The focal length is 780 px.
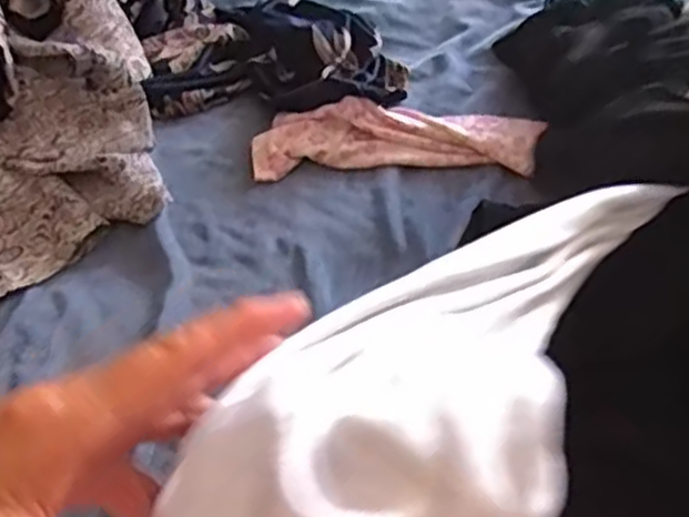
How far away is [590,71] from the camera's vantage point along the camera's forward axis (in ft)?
1.53

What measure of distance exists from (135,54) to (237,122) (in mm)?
93

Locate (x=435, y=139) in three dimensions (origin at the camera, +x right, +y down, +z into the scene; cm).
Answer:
(6.9, -9.1, 59.5)

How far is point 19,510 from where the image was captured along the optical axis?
0.749ft

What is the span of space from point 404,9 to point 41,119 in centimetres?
33.6

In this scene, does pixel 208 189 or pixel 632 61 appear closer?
pixel 632 61

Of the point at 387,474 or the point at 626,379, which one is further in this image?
the point at 626,379

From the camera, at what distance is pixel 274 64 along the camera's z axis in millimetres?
659

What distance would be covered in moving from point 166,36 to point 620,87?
15.16 inches

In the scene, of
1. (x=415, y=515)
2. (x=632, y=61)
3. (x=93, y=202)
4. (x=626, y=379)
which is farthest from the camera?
(x=93, y=202)

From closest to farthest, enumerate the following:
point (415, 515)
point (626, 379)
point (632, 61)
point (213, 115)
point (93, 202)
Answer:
point (415, 515), point (626, 379), point (632, 61), point (93, 202), point (213, 115)

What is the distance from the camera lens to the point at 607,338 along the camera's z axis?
42.3 centimetres

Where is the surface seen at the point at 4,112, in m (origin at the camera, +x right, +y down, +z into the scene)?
(-0.250, -0.107, 0.582)

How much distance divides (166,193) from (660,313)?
13.08 inches

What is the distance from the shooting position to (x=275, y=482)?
19.1 centimetres

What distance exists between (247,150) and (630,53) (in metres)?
0.29

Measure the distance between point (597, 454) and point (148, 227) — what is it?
326 mm

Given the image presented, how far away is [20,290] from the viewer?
51.4cm

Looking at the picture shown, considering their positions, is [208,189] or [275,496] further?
[208,189]

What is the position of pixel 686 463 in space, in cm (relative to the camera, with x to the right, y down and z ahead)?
(17.3, 10.4, 39.5)

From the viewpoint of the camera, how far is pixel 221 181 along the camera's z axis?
593 mm

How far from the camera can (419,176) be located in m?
0.58

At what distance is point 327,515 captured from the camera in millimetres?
184
